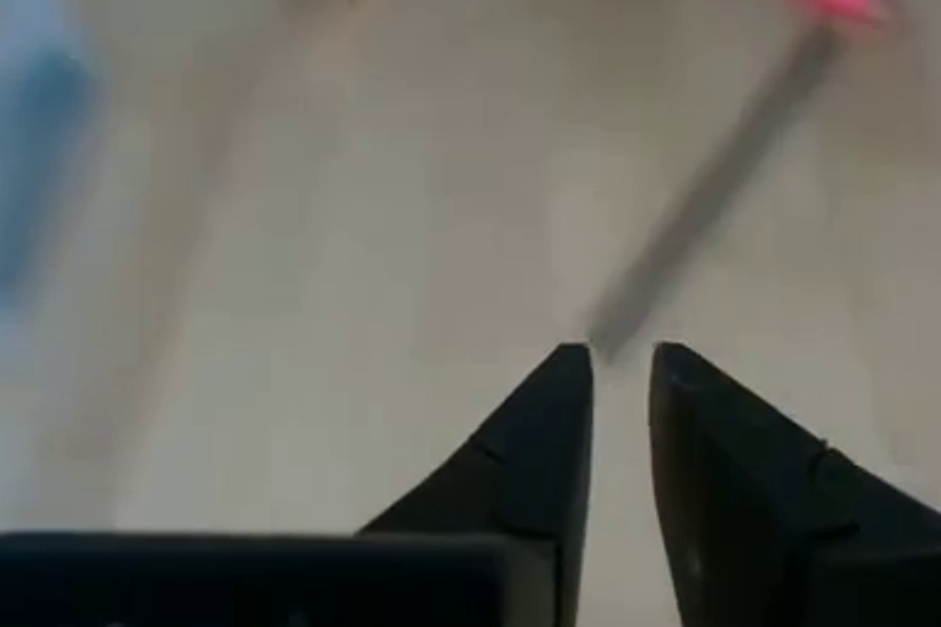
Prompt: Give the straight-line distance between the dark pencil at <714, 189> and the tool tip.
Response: ~7.0 in.

